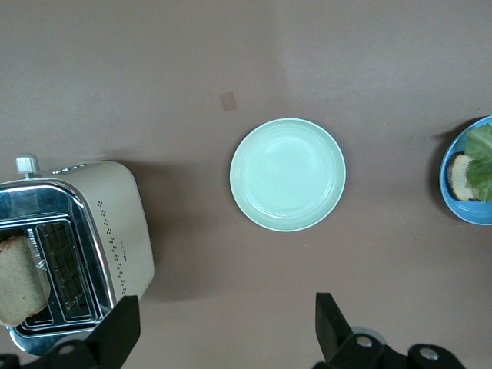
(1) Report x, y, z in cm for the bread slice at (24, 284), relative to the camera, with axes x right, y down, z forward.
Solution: (-28.4, 12.3, 37.5)
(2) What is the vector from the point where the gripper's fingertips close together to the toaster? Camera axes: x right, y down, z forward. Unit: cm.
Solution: (-19.5, -3.3, 19.6)
